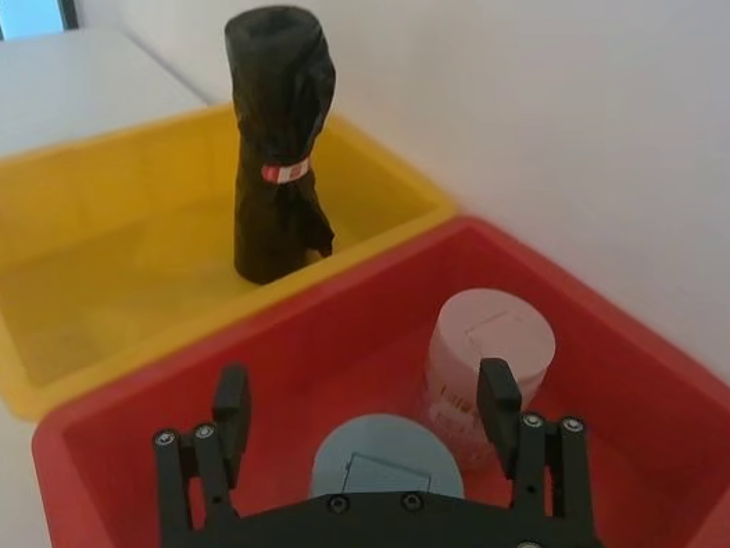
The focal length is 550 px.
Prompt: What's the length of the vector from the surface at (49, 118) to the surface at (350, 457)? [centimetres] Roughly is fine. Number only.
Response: 44

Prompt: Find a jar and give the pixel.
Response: (385, 461)

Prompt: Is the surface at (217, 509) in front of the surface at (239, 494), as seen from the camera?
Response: Yes.

